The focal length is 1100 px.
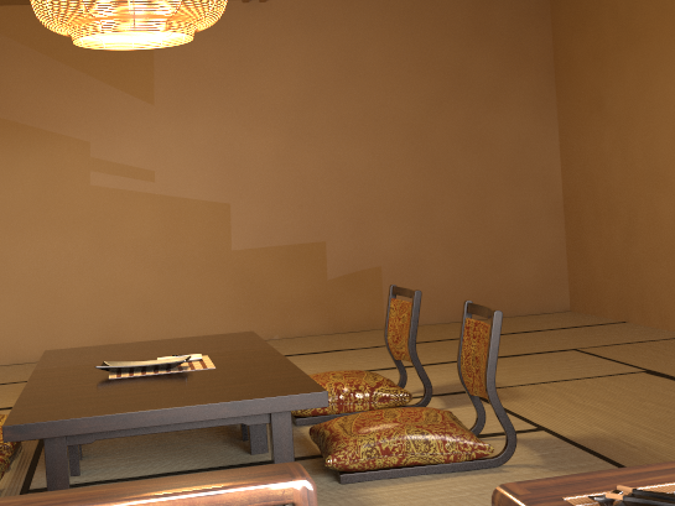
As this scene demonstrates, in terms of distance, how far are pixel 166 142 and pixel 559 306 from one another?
3.26m

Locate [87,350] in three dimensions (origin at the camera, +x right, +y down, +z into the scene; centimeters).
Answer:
(-116, 45, 515)

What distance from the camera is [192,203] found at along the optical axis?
7979 millimetres

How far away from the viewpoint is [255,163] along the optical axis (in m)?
8.06

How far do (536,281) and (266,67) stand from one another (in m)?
2.65

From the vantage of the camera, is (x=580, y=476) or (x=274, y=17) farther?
(x=274, y=17)

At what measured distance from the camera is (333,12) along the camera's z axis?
26.7ft

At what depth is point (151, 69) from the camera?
311 inches

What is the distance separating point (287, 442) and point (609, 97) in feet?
15.7

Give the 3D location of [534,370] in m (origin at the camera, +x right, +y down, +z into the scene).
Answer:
(1.05, 0.63, 5.83)

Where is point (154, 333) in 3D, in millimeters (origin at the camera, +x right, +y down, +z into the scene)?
(-1313, 576, 7958)

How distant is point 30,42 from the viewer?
773cm

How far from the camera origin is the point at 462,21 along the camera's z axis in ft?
27.4

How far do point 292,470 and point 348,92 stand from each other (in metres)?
6.60

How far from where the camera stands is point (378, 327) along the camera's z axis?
27.1ft

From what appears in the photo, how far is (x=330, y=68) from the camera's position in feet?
26.7

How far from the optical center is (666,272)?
22.9 feet

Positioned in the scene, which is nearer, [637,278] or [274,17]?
[637,278]

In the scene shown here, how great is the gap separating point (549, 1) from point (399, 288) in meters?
4.09

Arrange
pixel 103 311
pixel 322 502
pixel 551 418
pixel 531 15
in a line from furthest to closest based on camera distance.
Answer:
pixel 531 15 > pixel 103 311 > pixel 551 418 > pixel 322 502

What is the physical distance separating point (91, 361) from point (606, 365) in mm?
2712

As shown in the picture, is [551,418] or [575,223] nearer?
[551,418]

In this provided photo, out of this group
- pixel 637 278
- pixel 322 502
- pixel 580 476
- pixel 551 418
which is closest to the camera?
pixel 580 476
